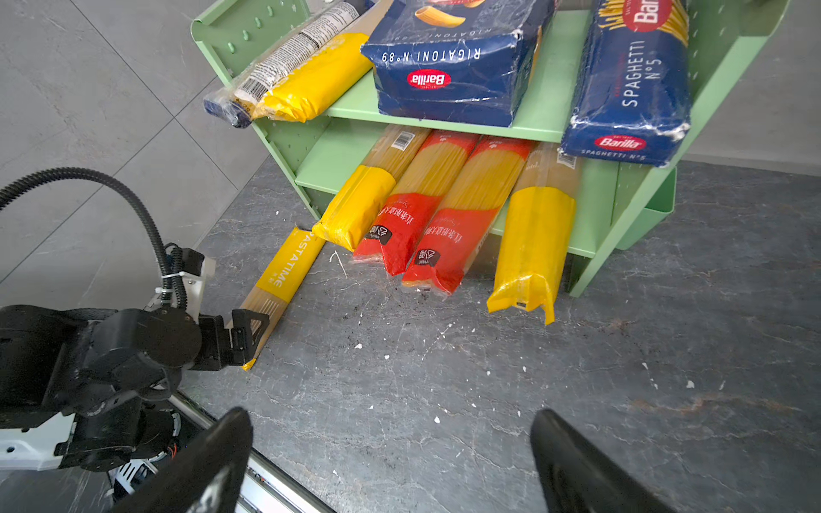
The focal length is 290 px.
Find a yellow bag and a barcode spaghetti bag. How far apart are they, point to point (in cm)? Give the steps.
Yellow bag: at (543, 200), depth ≈ 35.1 cm
Barcode spaghetti bag: at (394, 234), depth ≈ 37.0 cm
Difference in the image plane ≈ 18.5 cm
Depth difference = 37.0 - 35.1 = 1.9 cm
Total distance = √(difference in the image plane² + depth difference²) = √(18.5² + 1.9²) = 18.6 cm
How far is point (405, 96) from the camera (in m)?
0.277
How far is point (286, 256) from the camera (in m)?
0.571
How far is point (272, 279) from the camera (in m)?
0.549
